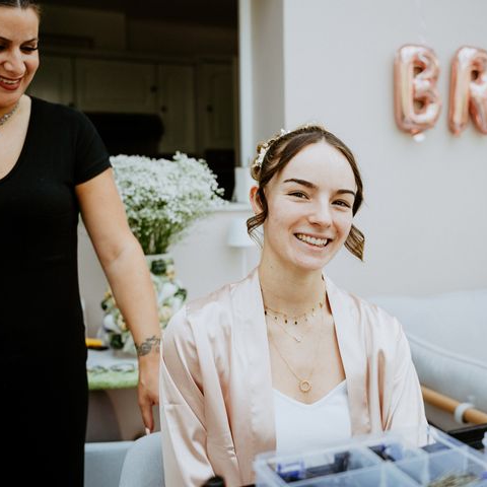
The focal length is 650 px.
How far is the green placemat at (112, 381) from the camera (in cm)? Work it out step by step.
Edges: (88, 381), (136, 379)
True span ≈ 14.8 cm
Span in pixels = √((136 − 88)² + (381 − 379)²) = 48 px
Depth = focal length × true span / span in pixels = 650 × 14.8 / 48 = 200.4 cm
